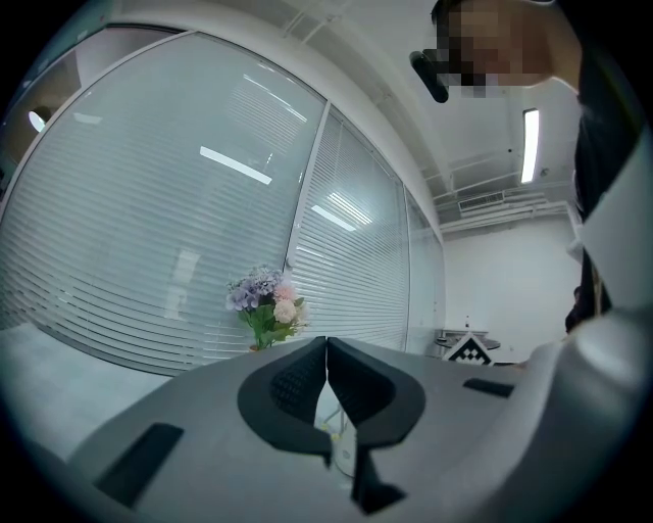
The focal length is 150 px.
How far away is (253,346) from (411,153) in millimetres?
3267

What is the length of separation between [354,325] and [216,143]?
939 mm

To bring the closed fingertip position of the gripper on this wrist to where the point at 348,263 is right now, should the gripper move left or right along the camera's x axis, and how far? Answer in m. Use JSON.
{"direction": "right", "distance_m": 0.095}

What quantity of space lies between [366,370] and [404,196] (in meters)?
1.784

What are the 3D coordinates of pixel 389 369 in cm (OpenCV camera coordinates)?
(2.9, 5.0, 6.0)

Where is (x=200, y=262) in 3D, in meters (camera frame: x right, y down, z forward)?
(-0.342, 0.002, 0.347)

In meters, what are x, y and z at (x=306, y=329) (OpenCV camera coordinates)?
(-0.077, 0.255, 0.545)

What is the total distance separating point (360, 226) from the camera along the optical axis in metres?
0.850

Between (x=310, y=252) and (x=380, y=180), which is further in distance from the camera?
(x=380, y=180)

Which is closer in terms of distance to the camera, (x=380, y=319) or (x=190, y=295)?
(x=190, y=295)

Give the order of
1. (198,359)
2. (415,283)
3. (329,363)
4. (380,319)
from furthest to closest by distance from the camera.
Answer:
1. (415,283)
2. (380,319)
3. (198,359)
4. (329,363)

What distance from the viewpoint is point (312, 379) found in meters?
0.084

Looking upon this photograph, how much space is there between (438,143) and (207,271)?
3.092 meters

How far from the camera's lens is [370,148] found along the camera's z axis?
1.169m

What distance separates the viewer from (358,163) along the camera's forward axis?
95.5cm

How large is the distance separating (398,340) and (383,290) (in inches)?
17.89

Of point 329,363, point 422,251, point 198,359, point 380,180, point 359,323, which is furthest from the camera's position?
point 422,251

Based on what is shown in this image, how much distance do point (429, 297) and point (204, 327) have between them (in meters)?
2.080

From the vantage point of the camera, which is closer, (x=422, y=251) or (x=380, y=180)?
(x=380, y=180)

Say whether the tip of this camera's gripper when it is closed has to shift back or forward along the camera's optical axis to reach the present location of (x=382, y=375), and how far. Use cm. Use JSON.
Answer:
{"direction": "back", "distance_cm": 5.3}

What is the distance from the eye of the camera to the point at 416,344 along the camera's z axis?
50.33 inches

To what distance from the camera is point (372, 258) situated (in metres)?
0.890

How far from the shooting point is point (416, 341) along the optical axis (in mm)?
1280

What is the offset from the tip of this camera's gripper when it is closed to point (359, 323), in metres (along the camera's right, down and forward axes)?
(0.157, 0.263, 0.635)

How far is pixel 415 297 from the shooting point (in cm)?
132.3

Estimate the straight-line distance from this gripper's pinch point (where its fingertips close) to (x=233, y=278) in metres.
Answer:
0.404

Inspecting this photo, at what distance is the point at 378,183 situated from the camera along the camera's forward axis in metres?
1.104
